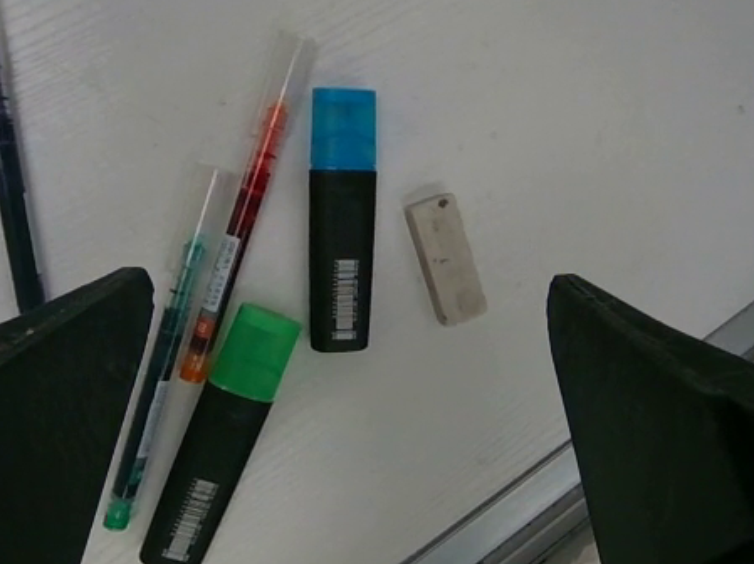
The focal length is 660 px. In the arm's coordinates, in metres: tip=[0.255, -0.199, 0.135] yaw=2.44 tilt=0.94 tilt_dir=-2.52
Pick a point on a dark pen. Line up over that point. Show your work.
Dark pen: pixel (0, 141)
Spot straight below the gripper: (261, 257)
Offset right in the image ≈ -0.093 m
Offset up in the image ≈ 0.042 m
Image right, in the arm's axes = (cos(yaw), sin(yaw)) = (cos(2.44), sin(2.44)) = (-0.764, 0.645)
Image up, in the arm's axes = (-sin(yaw), cos(yaw)) = (-0.645, -0.764)
Move = offset right × image right + offset up × image up = -0.093 × (-0.764, 0.645) + 0.042 × (-0.645, -0.764) = (0.044, -0.092) m
Target = tip + move = (0.255, -0.199) + (0.044, -0.092) = (0.299, -0.291) m
Distance to move = √(0.044² + (-0.092)²) = 0.102 m
Lined up before the move (within 0.02 m)? 0.102 ≥ 0.02, so no
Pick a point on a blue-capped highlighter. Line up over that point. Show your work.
Blue-capped highlighter: pixel (341, 242)
Spot straight below the gripper: (261, 257)
Offset right in the image ≈ 0.030 m
Offset up in the image ≈ 0.007 m
Image right, in the arm's axes = (cos(yaw), sin(yaw)) = (cos(2.44), sin(2.44)) = (-0.764, 0.645)
Image up, in the arm's axes = (-sin(yaw), cos(yaw)) = (-0.645, -0.764)
Move = offset right × image right + offset up × image up = 0.030 × (-0.764, 0.645) + 0.007 × (-0.645, -0.764) = (-0.027, 0.014) m
Target = tip + move = (0.255, -0.199) + (-0.027, 0.014) = (0.228, -0.185) m
Distance to move = √((-0.027)² + 0.014²) = 0.030 m
Lined up before the move (within 0.02 m)? 0.030 ≥ 0.02, so no
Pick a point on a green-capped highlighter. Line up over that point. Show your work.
Green-capped highlighter: pixel (215, 443)
Spot straight below the gripper: (261, 257)
Offset right in the image ≈ -0.018 m
Offset up in the image ≈ -0.069 m
Image right, in the arm's axes = (cos(yaw), sin(yaw)) = (cos(2.44), sin(2.44)) = (-0.764, 0.645)
Image up, in the arm's axes = (-sin(yaw), cos(yaw)) = (-0.645, -0.764)
Move = offset right × image right + offset up × image up = -0.018 × (-0.764, 0.645) + (-0.069) × (-0.645, -0.764) = (0.058, 0.041) m
Target = tip + move = (0.255, -0.199) + (0.058, 0.041) = (0.313, -0.158) m
Distance to move = √(0.058² + 0.041²) = 0.071 m
Lined up before the move (within 0.02 m)? 0.071 ≥ 0.02, so no
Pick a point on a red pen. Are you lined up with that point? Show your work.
Red pen: pixel (247, 208)
Spot straight below the gripper: (261, 257)
Offset right in the image ≈ -0.006 m
Offset up in the image ≈ 0.020 m
Image right, in the arm's axes = (cos(yaw), sin(yaw)) = (cos(2.44), sin(2.44)) = (-0.764, 0.645)
Image up, in the arm's axes = (-sin(yaw), cos(yaw)) = (-0.645, -0.764)
Move = offset right × image right + offset up × image up = -0.006 × (-0.764, 0.645) + 0.020 × (-0.645, -0.764) = (-0.008, -0.019) m
Target = tip + move = (0.255, -0.199) + (-0.008, -0.019) = (0.247, -0.218) m
Distance to move = √((-0.008)² + (-0.019)²) = 0.021 m
Lined up (within 0.02 m)? 0.021 ≥ 0.02, so no
